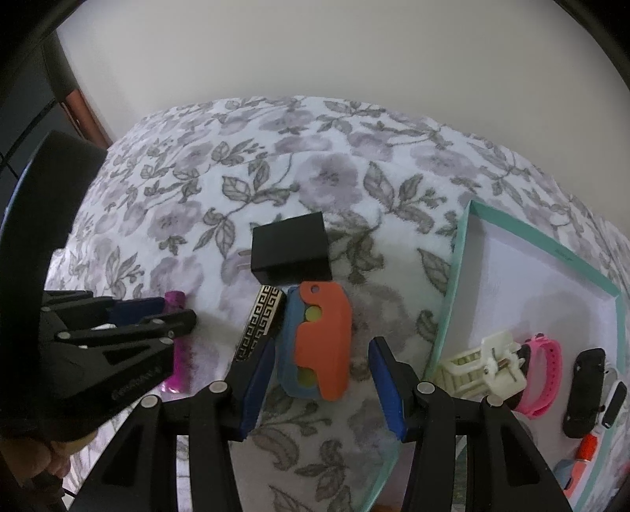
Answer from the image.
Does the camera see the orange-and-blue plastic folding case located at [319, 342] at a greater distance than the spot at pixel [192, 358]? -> no
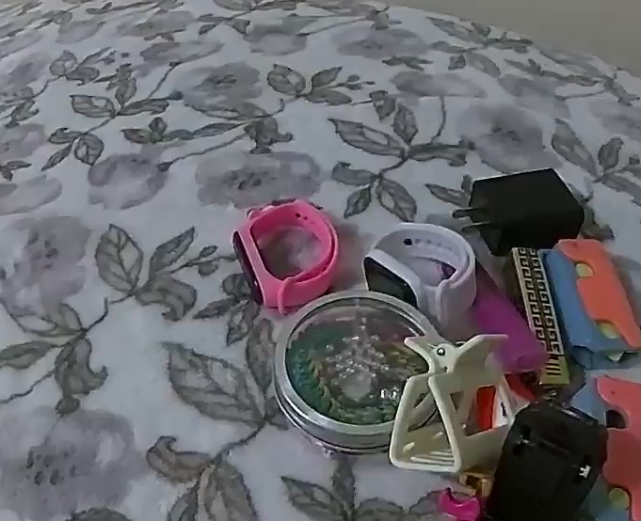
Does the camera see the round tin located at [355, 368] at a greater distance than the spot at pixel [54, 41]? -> no
